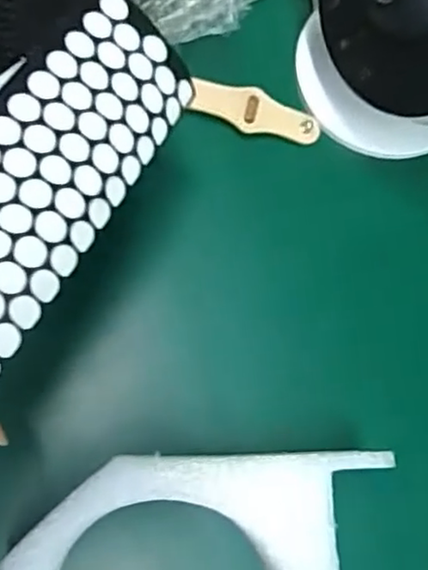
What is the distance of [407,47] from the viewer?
260 millimetres

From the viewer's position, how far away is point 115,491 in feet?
0.745

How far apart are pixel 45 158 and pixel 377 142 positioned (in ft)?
0.563

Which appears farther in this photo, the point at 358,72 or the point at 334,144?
the point at 334,144

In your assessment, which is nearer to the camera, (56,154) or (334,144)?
(56,154)

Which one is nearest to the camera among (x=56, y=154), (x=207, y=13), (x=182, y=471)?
(x=56, y=154)

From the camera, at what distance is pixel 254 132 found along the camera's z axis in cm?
30.5

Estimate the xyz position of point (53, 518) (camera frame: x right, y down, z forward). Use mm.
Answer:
(-57, 83, 221)

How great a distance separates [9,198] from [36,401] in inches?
5.08

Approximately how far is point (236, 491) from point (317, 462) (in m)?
0.031

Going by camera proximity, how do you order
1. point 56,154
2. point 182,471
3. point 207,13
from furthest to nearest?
point 207,13, point 182,471, point 56,154

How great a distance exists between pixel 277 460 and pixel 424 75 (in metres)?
0.149

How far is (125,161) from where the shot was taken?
217 mm

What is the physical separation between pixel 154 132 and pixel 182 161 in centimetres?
7.3

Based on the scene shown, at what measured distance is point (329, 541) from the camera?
232 millimetres

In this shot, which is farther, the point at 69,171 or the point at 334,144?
the point at 334,144

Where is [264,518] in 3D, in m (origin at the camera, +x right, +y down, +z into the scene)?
(0.017, 0.083, 0.231)

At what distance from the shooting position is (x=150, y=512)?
26.6 centimetres

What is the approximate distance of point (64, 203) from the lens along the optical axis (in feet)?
0.651

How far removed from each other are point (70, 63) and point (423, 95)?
12.9 cm

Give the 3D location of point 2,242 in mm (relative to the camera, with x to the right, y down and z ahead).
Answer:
(-63, -12, 186)

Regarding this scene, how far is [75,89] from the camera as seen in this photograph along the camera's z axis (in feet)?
0.691

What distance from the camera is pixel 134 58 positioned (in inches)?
8.91
